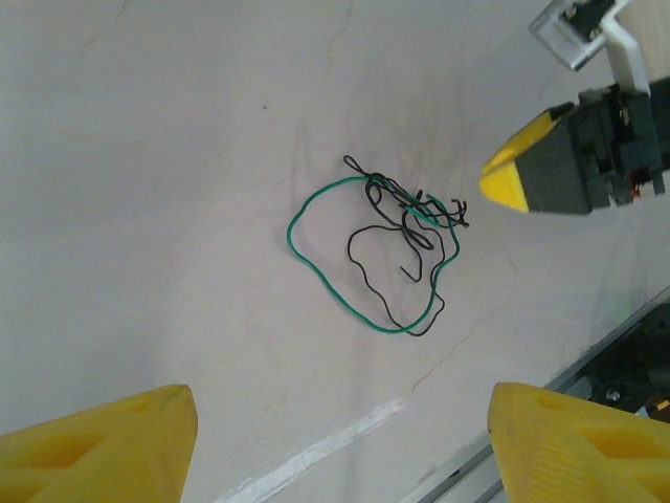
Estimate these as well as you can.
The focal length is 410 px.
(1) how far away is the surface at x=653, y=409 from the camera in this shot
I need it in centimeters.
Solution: 44.3cm
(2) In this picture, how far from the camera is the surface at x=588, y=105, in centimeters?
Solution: 23.8cm
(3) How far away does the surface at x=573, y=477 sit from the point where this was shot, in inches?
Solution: 2.5in
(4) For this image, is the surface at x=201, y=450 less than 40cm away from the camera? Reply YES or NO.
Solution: YES
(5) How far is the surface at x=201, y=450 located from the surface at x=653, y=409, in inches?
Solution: 18.6in
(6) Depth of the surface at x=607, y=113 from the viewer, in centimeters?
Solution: 23.5cm
